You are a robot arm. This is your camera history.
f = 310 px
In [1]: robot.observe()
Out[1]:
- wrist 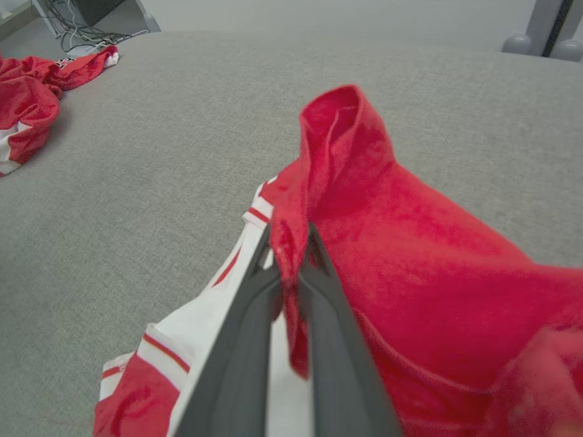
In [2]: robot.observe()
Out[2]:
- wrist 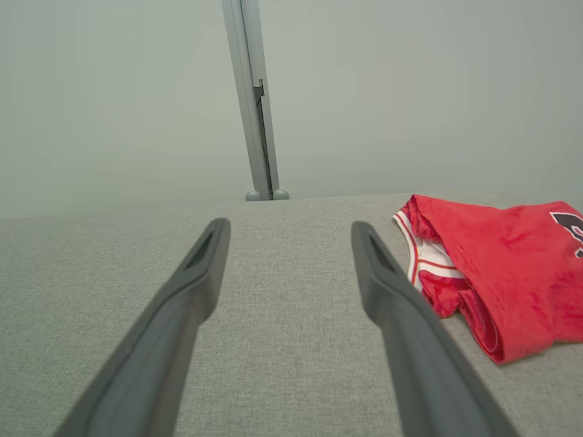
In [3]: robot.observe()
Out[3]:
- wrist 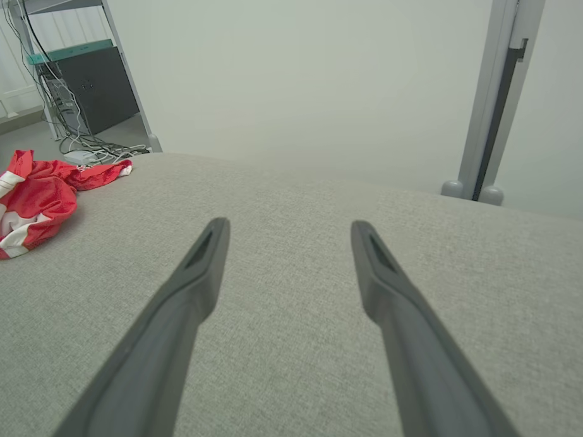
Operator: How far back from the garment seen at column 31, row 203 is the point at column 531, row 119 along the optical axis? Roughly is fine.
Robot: That's about 15 cm.
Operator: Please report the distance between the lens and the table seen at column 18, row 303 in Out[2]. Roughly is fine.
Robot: 31 cm or so.
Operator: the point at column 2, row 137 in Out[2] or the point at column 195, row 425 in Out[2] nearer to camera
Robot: The point at column 195, row 425 in Out[2] is in front.
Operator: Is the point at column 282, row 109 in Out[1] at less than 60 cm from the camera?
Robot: yes
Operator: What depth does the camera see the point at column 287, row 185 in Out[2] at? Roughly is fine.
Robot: The camera is 75 cm from the point at column 287, row 185 in Out[2].
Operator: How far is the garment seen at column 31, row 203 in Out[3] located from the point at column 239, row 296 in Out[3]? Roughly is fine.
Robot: Approximately 28 cm.
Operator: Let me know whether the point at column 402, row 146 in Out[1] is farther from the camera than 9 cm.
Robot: yes
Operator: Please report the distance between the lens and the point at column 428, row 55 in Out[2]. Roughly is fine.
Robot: Maybe 58 cm.
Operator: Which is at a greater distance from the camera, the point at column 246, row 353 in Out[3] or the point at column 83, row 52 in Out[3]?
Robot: That's the point at column 83, row 52 in Out[3].
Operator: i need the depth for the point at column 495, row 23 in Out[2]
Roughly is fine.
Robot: It's about 54 cm away.
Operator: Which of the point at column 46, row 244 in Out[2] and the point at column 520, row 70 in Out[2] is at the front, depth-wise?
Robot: Pretty sure it's the point at column 46, row 244 in Out[2].
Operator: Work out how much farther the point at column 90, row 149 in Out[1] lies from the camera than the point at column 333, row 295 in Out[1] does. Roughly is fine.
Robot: Close to 22 cm.
